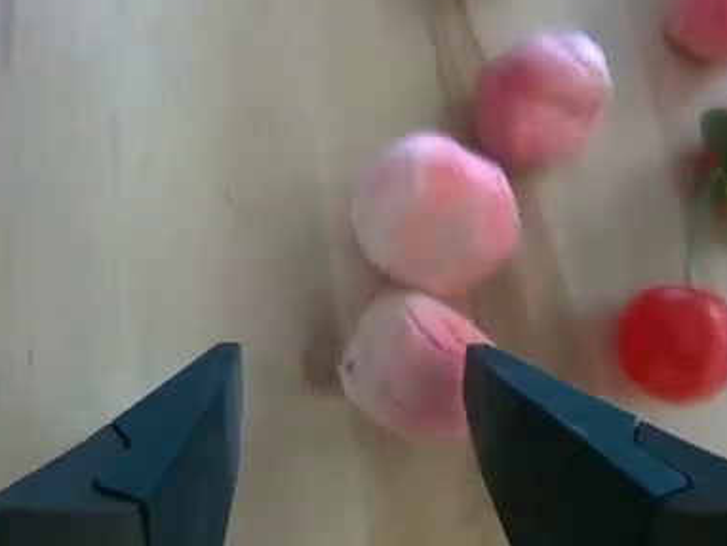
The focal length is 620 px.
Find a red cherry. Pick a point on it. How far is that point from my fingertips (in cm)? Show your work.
Where the fingertips would meet: at (371, 369), depth ~ 10.9 cm
Red cherry: at (680, 324), depth ~ 12.5 cm
Forward = object depth - fingertip depth = 12.5 - 10.9 = 1.6 cm
Right of the fingertips ~ 6.4 cm
Down from the fingertips ~ -0.6 cm
Straight-line distance = sqrt(forward**2 + right**2 + down**2) = sqrt(1.6**2 + 6.4**2 + (-0.6)**2) = 6.6 cm
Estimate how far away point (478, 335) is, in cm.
12.4
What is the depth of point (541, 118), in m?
0.134
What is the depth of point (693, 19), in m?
0.151
